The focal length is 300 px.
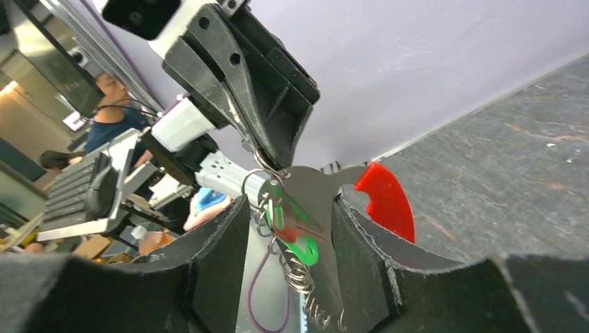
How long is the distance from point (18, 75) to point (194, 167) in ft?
15.99

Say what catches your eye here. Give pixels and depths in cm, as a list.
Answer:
- green-headed key [303,247]: 16.3 cm

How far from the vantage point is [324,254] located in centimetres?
16.8

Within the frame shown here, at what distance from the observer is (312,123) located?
78.5 cm

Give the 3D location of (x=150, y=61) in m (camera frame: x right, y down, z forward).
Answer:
(-0.336, -0.250, 0.702)

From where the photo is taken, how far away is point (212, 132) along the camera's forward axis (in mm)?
788

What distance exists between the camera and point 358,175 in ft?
0.56

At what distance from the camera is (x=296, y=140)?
0.19 meters

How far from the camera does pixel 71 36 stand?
0.64 metres

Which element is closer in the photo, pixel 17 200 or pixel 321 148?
pixel 321 148

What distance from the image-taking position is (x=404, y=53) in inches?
26.92

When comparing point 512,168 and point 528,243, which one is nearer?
point 528,243

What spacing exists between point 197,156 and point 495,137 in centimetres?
57.7

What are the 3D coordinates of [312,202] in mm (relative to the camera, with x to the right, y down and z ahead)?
(11, 20, 166)

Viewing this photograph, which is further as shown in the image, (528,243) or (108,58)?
(108,58)

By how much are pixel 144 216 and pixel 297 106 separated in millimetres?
1877

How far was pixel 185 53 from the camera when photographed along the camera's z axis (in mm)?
200

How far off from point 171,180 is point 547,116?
134.6 cm
